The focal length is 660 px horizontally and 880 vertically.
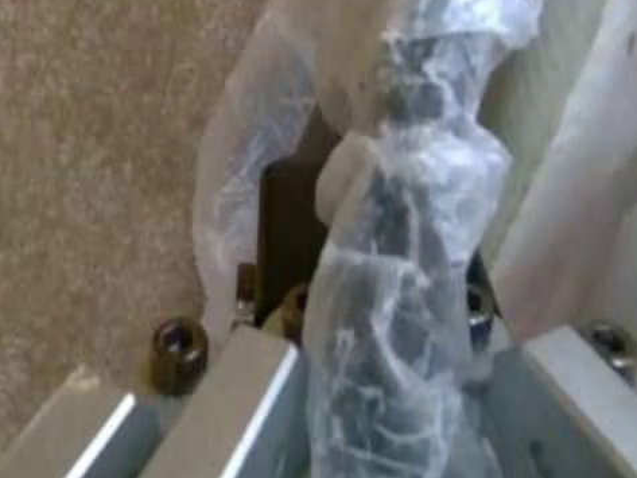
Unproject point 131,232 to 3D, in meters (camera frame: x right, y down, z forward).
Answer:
(-0.099, -0.003, 0.343)

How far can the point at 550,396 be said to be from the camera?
0.09m

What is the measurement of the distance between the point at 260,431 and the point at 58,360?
0.29 meters

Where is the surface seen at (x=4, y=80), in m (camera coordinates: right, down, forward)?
(-0.171, -0.065, 0.344)

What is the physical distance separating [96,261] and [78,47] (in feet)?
0.29

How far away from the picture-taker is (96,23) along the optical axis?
0.35 m

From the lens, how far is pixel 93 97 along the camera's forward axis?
13.67 inches

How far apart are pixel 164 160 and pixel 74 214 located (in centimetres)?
5.2

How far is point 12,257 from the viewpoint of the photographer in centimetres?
33.7

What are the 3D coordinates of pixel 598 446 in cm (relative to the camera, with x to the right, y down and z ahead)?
(3.2, 1.8, 7.9)

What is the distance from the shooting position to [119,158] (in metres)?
0.35

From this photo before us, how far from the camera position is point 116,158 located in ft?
1.14

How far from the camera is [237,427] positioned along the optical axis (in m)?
0.08

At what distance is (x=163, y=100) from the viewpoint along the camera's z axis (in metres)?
0.35

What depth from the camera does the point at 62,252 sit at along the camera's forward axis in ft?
1.11
